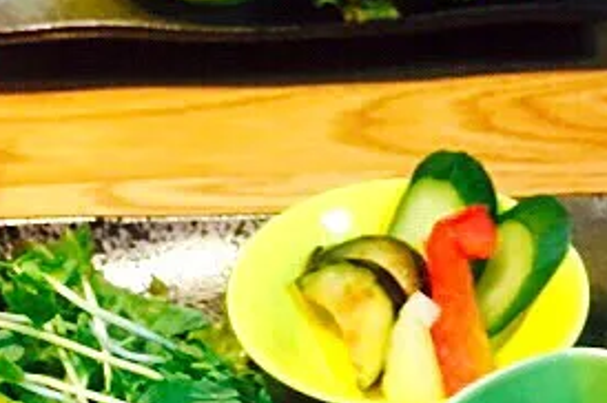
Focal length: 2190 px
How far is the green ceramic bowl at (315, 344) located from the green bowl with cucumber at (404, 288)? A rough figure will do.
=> About 3 cm.
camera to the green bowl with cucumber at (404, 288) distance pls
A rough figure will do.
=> Its depth is about 60 cm.
